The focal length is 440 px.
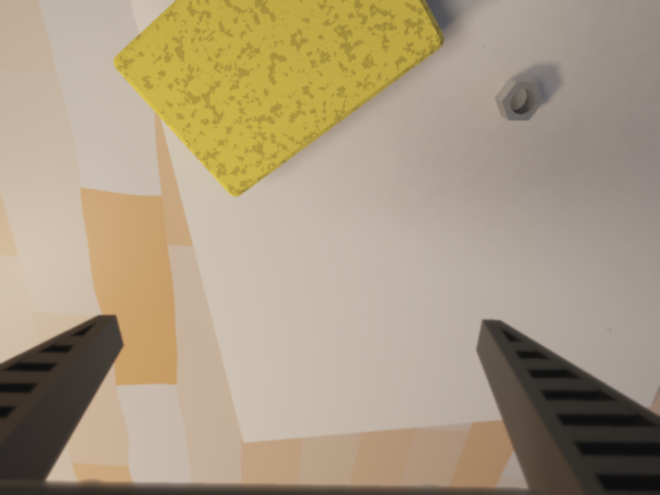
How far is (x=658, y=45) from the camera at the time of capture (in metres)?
0.188

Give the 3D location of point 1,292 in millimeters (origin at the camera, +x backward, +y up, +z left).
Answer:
(-234, -24, 177)

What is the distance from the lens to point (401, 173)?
0.689ft

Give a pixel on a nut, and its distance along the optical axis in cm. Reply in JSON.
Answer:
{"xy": [526, 107], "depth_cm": 19.3}

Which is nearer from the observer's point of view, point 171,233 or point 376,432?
point 171,233

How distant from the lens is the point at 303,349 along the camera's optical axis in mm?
260

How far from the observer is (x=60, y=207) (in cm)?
21.3

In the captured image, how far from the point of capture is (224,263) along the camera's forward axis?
0.229 metres

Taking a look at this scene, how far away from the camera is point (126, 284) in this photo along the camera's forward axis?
23.5cm

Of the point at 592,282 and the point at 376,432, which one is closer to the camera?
the point at 592,282

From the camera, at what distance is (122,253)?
22.6cm

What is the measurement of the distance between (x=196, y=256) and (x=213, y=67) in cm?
10.2

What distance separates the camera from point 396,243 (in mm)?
229

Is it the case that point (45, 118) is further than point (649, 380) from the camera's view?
No

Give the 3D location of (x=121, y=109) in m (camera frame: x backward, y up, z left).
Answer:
(-0.192, 0.061, 0.092)

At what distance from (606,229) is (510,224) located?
5.3cm

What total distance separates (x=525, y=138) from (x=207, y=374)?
22.2 centimetres

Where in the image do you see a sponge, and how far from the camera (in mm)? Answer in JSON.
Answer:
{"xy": [270, 73], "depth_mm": 160}

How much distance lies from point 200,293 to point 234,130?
0.106 meters
